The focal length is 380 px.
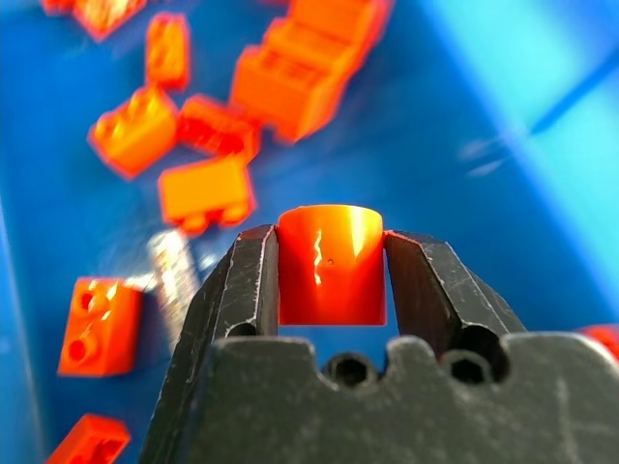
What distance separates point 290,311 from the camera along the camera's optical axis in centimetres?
10.3

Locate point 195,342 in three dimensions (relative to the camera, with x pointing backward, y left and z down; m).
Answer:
(-0.066, 0.019, 0.019)

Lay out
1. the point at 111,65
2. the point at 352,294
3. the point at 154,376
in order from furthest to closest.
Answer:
the point at 111,65, the point at 154,376, the point at 352,294

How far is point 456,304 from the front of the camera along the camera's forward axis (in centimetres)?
6.8

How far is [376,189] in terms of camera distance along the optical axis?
0.490 ft

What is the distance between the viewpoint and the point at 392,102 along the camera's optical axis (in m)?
0.16

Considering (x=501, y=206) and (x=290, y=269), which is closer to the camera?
(x=290, y=269)

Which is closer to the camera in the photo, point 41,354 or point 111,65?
point 41,354

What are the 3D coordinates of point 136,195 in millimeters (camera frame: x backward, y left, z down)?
(-156, 69, -15)

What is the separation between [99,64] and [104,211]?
7.4cm

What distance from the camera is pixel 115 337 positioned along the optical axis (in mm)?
126

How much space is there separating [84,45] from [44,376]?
14.8 centimetres

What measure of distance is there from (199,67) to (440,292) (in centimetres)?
14.8

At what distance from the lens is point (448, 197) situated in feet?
0.48

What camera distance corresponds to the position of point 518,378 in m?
0.05

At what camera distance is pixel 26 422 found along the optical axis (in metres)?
0.13

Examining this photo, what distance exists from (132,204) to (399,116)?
0.12 m

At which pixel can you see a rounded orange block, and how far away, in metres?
[329, 264], 0.100 metres
